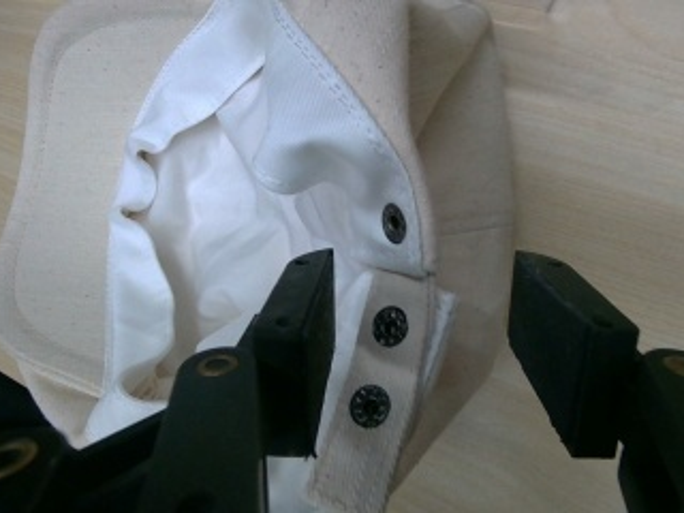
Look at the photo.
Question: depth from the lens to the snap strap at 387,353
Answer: 9.0 cm

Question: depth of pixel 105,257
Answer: 25.5 cm

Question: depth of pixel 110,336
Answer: 23.6 cm

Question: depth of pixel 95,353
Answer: 25.8 cm

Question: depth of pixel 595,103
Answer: 16.3 cm

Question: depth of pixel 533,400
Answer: 17.0 cm

